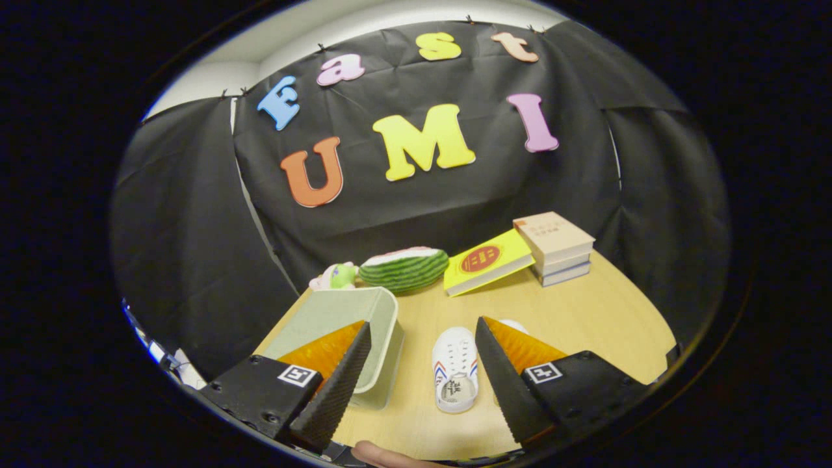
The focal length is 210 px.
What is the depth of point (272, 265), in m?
0.897
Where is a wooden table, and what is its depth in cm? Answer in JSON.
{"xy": [584, 312], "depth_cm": 35.8}
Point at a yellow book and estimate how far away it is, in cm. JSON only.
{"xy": [487, 261], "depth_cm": 59.2}
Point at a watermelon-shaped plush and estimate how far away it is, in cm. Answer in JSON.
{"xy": [404, 268], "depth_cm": 61.0}
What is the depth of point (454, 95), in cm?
66.2
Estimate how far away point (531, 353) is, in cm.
8.6
